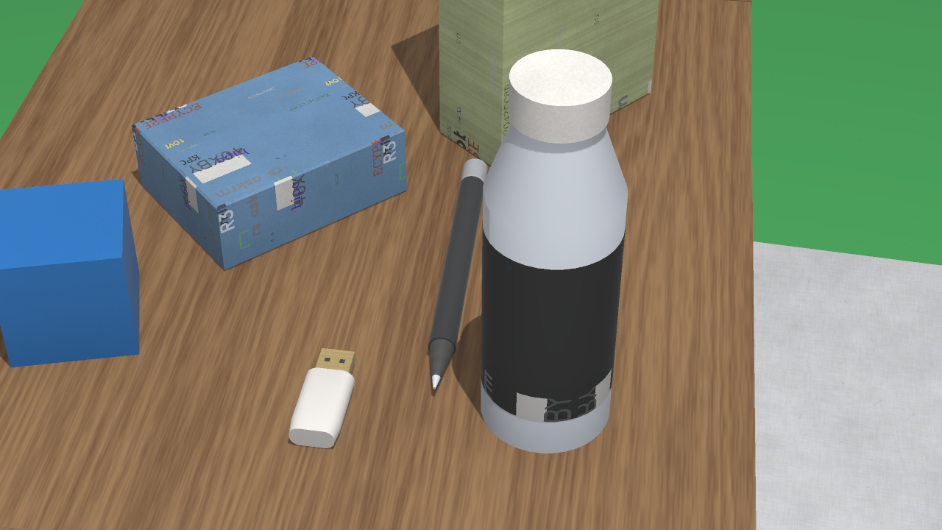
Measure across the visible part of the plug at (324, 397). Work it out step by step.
Actual size ≈ 1.7 cm
Endpoints: (301, 390), (347, 404)
Apparent size = √((347 - 301)² + (404 - 390)²) = 48 px
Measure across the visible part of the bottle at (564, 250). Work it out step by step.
Actual size ≈ 4.3 cm
Endpoints: (482, 249), (623, 252)
Apparent size = √((623 - 482)² + (252 - 249)²) = 141 px
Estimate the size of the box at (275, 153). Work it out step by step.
Actual size ≈ 9.3 cm
Endpoints: (161, 204), (378, 109)
Apparent size = √((378 - 161)² + (204 - 109)²) = 237 px
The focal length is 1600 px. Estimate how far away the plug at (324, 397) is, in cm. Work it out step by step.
Distance = focal length × actual size / apparent size = 1600 × 1.7 / 48 = 56.7 cm
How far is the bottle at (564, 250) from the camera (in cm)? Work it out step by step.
Distance = focal length × actual size / apparent size = 1600 × 4.3 / 141 = 48.8 cm
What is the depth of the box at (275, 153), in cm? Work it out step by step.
Distance = focal length × actual size / apparent size = 1600 × 9.3 / 237 = 62.8 cm
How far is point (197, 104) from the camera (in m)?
0.639
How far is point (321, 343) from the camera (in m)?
0.577
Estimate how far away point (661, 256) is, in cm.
61.6
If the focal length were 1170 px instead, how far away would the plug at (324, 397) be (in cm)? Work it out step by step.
Distance = focal length × actual size / apparent size = 1170 × 1.7 / 48 = 41.4 cm
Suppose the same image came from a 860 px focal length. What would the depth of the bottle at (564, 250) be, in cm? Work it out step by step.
Distance = focal length × actual size / apparent size = 860 × 4.3 / 141 = 26.2 cm
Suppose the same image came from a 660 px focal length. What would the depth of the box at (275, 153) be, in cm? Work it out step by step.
Distance = focal length × actual size / apparent size = 660 × 9.3 / 237 = 25.9 cm
